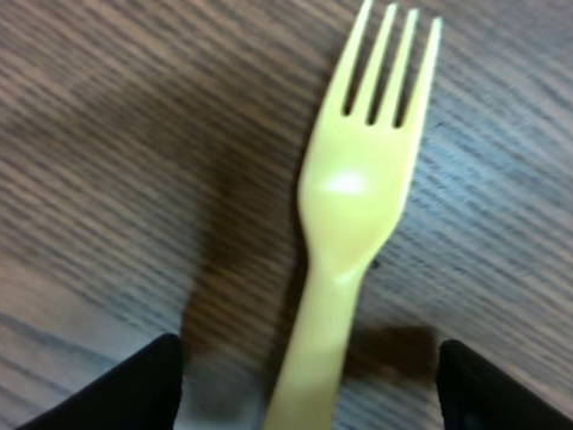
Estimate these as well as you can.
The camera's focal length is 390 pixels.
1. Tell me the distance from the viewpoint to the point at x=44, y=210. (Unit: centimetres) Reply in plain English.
The range from the camera to the point at x=44, y=210 is 10.1 cm.
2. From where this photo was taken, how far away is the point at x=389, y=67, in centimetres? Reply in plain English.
In this image, the depth of the point at x=389, y=67 is roughly 9.3 cm.
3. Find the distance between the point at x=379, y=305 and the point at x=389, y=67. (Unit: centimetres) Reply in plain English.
Between the point at x=379, y=305 and the point at x=389, y=67, the distance is 5.9 cm.
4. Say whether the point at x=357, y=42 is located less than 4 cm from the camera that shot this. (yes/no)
No.
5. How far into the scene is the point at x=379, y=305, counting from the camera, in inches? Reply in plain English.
Measured from the camera, the point at x=379, y=305 is 3.9 in away.
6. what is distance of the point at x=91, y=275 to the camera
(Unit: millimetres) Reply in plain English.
Measured from the camera, the point at x=91, y=275 is 102 mm away.
